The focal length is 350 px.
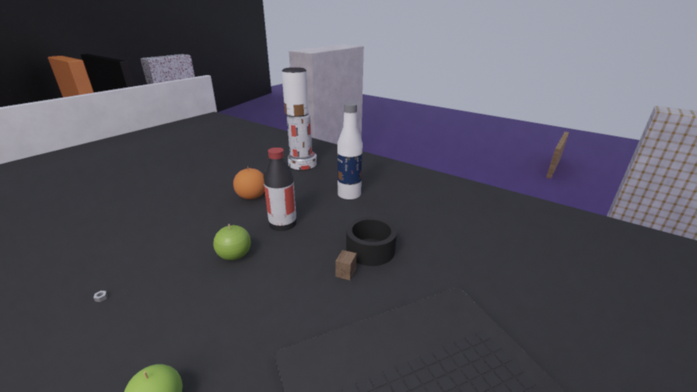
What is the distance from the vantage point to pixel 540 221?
790 millimetres

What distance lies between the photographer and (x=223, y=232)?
63.6 centimetres

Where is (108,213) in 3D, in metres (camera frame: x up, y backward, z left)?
(-0.041, -0.802, 0.556)

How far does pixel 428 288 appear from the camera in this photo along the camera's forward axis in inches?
23.57

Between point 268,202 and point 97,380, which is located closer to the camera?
point 97,380

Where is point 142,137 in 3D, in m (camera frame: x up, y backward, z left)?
(0.214, -1.263, 0.751)

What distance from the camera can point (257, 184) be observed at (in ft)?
2.73

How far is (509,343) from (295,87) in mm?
747

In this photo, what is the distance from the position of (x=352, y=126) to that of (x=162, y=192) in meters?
0.52

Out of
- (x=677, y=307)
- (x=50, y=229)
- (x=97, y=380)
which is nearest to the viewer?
(x=97, y=380)

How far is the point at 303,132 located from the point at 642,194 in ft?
5.17

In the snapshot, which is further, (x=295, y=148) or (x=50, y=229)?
(x=295, y=148)

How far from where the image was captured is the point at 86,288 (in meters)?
0.59

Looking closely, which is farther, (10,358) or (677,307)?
(677,307)

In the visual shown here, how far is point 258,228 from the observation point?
75.4cm

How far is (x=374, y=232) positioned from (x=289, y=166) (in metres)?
0.42

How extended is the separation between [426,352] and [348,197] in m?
0.46

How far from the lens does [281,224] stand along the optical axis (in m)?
0.74

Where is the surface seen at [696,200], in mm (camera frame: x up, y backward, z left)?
(-18, -1458, -1467)

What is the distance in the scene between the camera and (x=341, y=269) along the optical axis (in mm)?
609

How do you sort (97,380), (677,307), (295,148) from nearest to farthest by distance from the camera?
1. (97,380)
2. (677,307)
3. (295,148)

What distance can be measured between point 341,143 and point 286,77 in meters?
0.25

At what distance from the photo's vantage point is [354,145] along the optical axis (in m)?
0.81
